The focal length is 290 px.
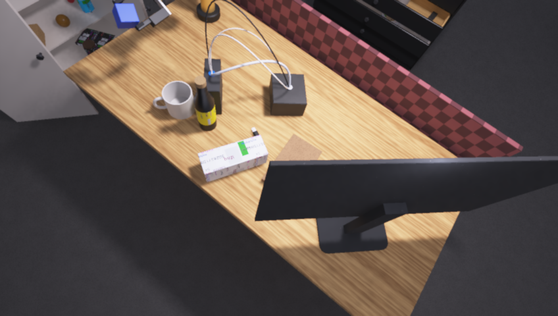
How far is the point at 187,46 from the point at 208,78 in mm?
305

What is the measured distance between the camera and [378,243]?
88.7 cm

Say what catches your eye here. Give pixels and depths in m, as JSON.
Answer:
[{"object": "box", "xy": [233, 158], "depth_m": 0.868}, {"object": "bottle", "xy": [204, 105], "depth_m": 0.842}, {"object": "monitor", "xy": [391, 192], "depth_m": 0.572}, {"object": "mug", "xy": [177, 96], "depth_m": 1.000}]

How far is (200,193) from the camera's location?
1590 mm

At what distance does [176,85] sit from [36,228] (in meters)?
1.133

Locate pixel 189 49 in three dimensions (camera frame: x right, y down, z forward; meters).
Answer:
(-0.344, -0.414, 1.101)

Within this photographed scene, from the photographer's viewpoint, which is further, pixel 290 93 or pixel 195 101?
pixel 290 93

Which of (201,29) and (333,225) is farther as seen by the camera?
(201,29)

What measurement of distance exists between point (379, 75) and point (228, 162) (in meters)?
0.642

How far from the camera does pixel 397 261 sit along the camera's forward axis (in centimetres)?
88.3

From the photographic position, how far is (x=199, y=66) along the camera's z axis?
1.077m

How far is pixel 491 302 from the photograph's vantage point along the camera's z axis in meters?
1.562

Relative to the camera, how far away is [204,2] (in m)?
1.102

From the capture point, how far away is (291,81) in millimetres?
1004

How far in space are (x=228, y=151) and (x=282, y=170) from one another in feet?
1.604

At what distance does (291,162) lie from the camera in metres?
0.399

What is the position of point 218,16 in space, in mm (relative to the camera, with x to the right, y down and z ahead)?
(-244, -573, 1167)

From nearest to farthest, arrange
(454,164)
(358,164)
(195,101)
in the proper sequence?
(358,164)
(454,164)
(195,101)
